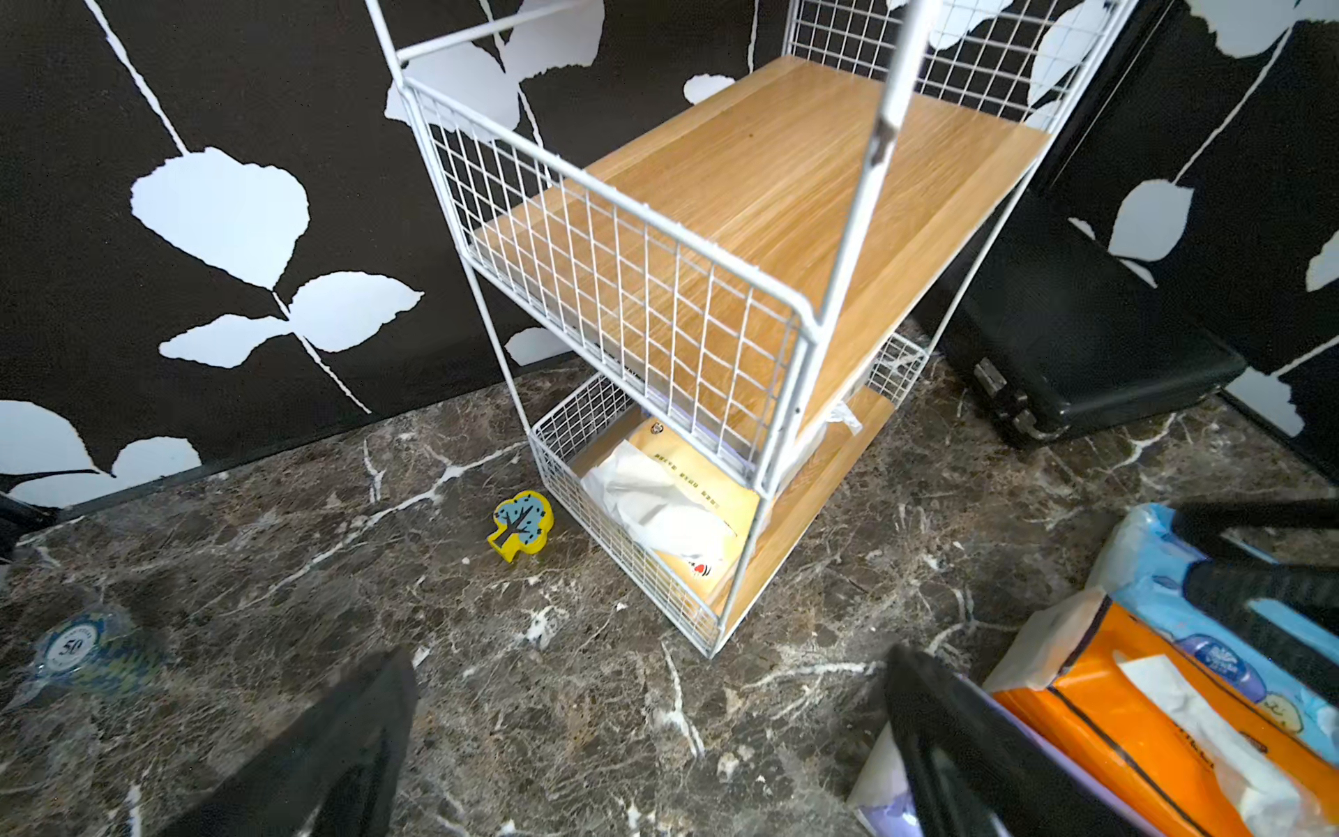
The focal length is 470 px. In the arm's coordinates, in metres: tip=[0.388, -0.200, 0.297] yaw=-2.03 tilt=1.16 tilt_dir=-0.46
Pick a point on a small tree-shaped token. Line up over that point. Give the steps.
Small tree-shaped token: pixel (520, 525)
Spot straight below the gripper: (653, 776)
Offset right in the image ≈ -0.113 m
Offset up in the image ≈ 0.158 m
Image right, in the arm's axes = (cos(yaw), sin(yaw)) = (cos(-2.03), sin(-2.03)) = (-0.443, -0.896)
Image up, in the arm's axes = (-sin(yaw), cos(yaw)) = (0.896, -0.443)
Move = offset right · image right + offset up · image up = -0.113 · (-0.443, -0.896) + 0.158 · (0.896, -0.443) = (0.192, 0.031) m
New position = tip + move = (0.388, -0.200) + (0.192, 0.031) = (0.580, -0.169) m
Length of the move = √(0.192² + 0.031²) = 0.194 m
Lined up already (within 0.02 m)? 0.194 ≥ 0.02, so no
